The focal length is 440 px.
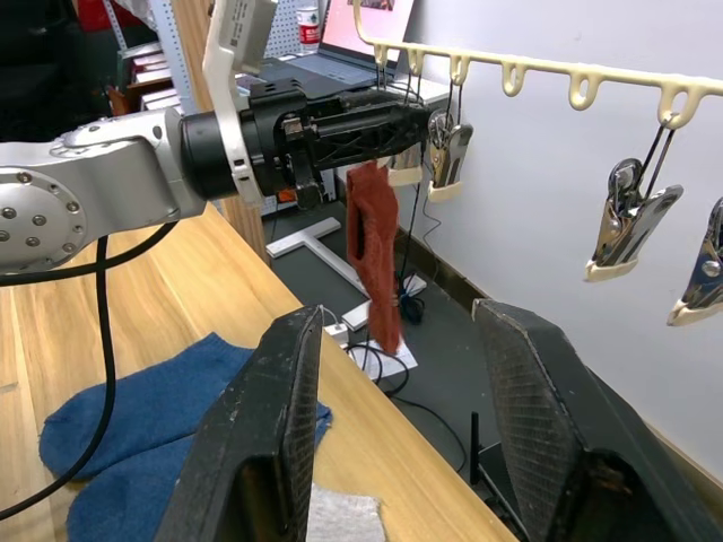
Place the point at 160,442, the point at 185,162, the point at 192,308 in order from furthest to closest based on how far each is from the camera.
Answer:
the point at 192,308 > the point at 160,442 > the point at 185,162

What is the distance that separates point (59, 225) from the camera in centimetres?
21.7

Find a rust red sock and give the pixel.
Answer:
(372,251)

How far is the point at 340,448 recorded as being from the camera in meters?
0.333

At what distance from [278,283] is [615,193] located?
357 mm

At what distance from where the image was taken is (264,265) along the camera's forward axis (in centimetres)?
50.4

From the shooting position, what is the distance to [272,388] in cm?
6.9

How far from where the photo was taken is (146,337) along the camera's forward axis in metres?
0.422

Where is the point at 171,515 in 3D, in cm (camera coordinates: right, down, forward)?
(-2.4, 3.1, 5.4)

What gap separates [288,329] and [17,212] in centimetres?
19.4

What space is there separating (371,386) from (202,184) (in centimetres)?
22.2

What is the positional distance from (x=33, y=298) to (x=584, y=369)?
559 millimetres

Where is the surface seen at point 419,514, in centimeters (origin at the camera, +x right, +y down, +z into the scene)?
(4.0, 16.8, 29.5)

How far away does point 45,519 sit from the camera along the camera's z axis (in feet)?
0.968

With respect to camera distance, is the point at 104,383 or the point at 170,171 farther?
the point at 104,383

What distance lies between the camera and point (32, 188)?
0.673 ft

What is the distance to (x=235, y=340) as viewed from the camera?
0.418 m

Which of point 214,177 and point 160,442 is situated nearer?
point 214,177
